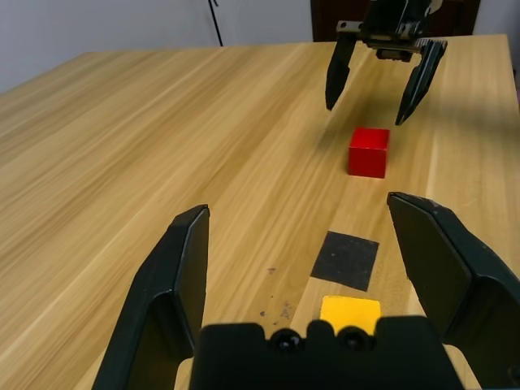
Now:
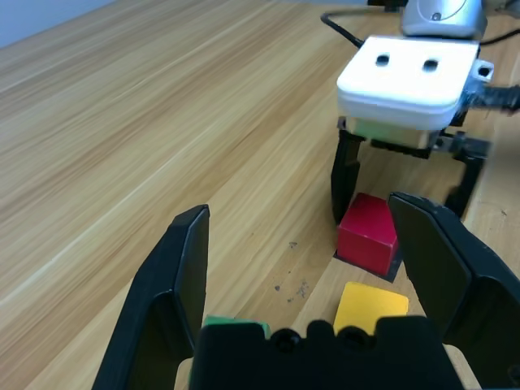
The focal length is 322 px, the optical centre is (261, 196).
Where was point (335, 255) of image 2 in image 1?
[311, 274]
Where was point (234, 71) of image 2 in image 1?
[196, 115]
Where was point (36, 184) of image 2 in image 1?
[9, 247]
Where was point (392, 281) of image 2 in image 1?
[365, 290]
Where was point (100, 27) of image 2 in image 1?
[59, 85]
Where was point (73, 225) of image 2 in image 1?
[53, 283]
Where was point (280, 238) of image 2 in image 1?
[259, 266]
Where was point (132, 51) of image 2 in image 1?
[95, 106]
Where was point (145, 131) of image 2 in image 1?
[117, 181]
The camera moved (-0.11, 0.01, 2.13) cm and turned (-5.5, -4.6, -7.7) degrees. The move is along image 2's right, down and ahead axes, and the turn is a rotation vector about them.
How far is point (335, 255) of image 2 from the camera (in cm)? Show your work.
Match in image 1: (311, 274)
Lens distortion: small
With the camera's turn undone = (311, 274) rotated by (5.5, 4.6, 7.7) degrees = (328, 251)
Disparity in x = 328 - 335 = -7 px, too small to triangulate
Estimated depth: about 26.8 cm
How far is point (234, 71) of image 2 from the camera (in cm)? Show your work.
Match in image 1: (196, 115)
Lens distortion: small
With the camera's turn undone = (196, 115) rotated by (5.5, 4.6, 7.7) degrees = (235, 76)
Disparity in y = 76 - 71 = 5 px, too small to triangulate
Estimated depth: about 52.4 cm
